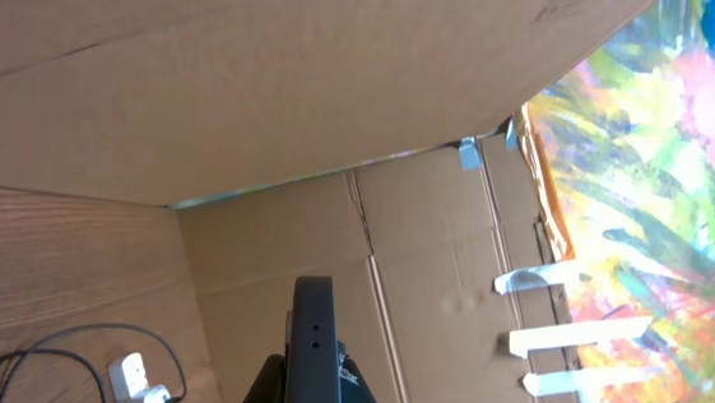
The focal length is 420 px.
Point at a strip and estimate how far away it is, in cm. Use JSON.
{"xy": [589, 332], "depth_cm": 94.2}
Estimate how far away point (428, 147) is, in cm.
95.5
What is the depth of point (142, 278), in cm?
77.0
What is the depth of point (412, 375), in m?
0.969
